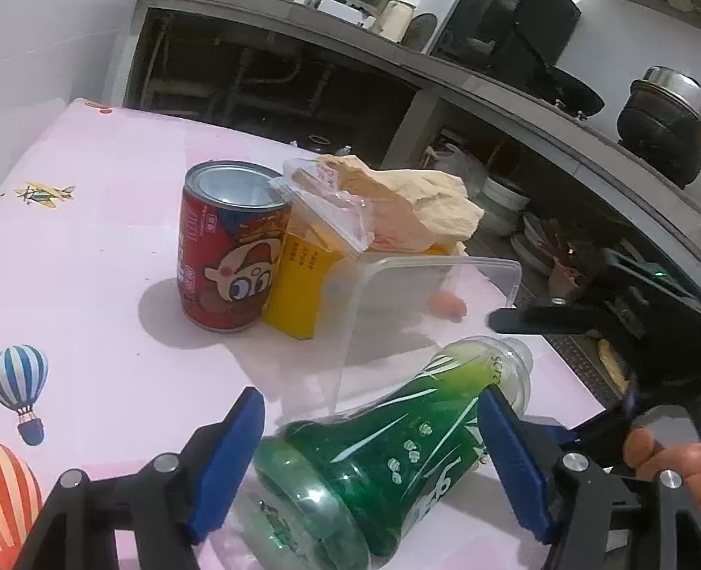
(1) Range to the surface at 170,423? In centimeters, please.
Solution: About 16.0 centimetres from the camera.
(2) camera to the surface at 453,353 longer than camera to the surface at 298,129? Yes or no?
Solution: no
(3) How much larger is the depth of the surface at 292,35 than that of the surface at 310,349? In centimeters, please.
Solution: The surface at 292,35 is farther by 73.0 centimetres.
